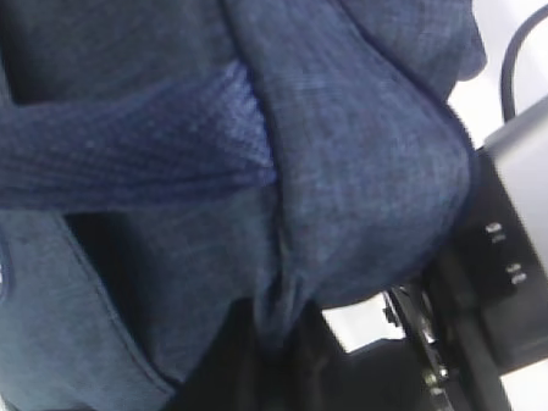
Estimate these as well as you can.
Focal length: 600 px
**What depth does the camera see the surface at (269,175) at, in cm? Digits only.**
9.4

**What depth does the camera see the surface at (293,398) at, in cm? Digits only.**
9.3

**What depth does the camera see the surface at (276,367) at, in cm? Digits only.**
10.6

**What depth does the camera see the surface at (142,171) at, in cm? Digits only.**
9.4

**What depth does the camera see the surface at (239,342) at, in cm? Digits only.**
9.8

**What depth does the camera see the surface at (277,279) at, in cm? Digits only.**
10.3

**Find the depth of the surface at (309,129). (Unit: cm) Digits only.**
9.4

